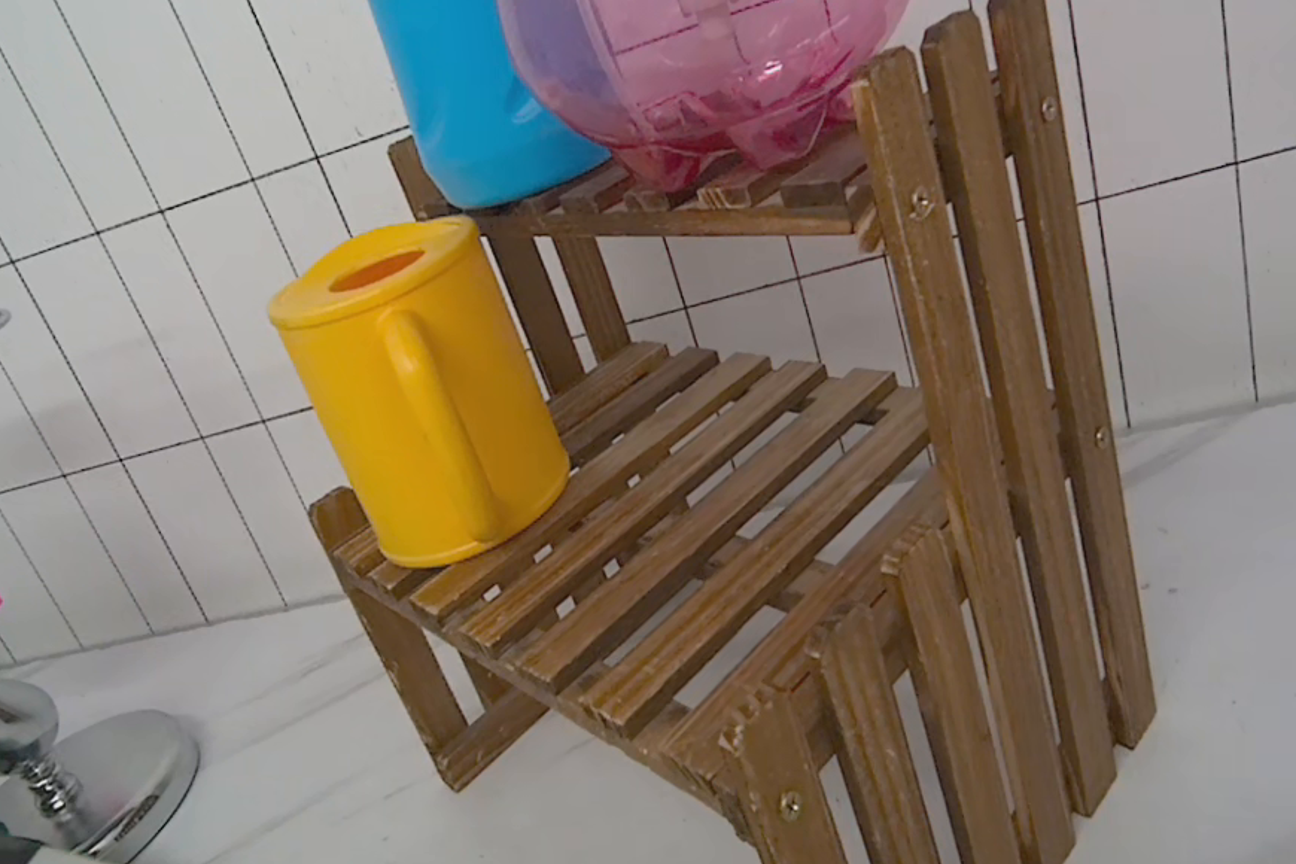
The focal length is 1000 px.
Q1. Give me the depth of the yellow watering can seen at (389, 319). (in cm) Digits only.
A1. 38.8

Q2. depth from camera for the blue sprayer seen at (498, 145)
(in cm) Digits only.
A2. 41.3

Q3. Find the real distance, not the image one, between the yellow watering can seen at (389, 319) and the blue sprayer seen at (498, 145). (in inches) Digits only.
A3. 3.2

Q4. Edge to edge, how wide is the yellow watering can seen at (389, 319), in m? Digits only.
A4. 0.088

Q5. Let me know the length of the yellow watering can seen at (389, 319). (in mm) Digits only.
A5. 139

